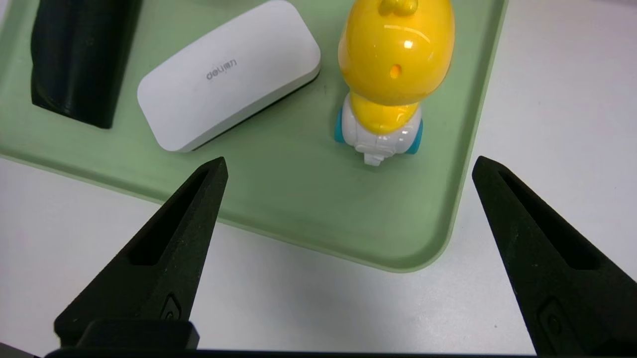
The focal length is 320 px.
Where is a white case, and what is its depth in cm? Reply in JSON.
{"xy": [253, 60], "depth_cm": 21.5}
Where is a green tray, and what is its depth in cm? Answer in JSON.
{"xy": [364, 213], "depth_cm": 22.9}
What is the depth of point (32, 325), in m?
0.252
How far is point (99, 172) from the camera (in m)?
0.255
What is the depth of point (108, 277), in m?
0.069
